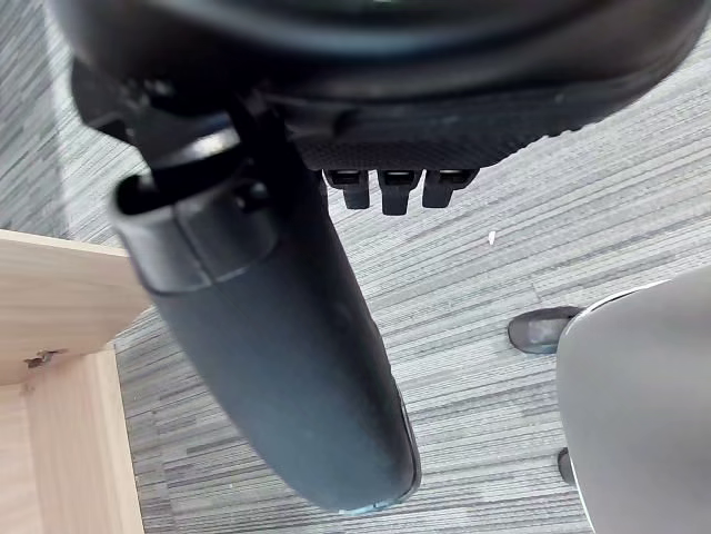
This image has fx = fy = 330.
What's the range from the camera to the surface at (492,355)?
56.5 centimeters.
How far apart, point to point, are the surface at (208,134) and the surface at (109,266)?
72.6 centimeters.
Camera distance of the surface at (109,266)?
61.8 centimeters.
Would you say the surface at (452,305) lies more than 30 centimeters from where the camera is? (yes/no)
Yes.
the surface at (133,280) or the surface at (567,236) nearer to camera
The surface at (567,236).
The surface at (223,471) is how far from the camera?
76.8 centimeters.
If I'm looking through this camera, how far away is the surface at (208,134)?
4.4 centimeters.
I need the actual distance from the surface at (452,305) to the surface at (567,236), not the on-screen one.
21.0 centimeters.
